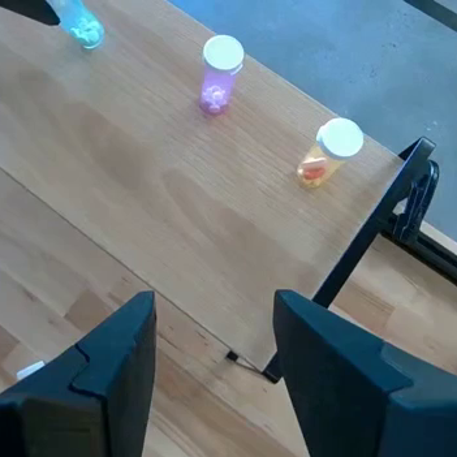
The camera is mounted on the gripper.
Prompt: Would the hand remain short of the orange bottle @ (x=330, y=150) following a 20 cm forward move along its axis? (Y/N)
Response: N

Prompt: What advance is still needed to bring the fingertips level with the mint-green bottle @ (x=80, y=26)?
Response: 26.5 cm

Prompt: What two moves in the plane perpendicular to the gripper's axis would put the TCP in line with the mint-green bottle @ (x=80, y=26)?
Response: left by 9.0 cm and up by 9.2 cm

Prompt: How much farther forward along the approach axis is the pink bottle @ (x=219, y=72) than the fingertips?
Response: 19.9 cm

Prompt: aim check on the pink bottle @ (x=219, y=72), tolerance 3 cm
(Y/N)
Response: N

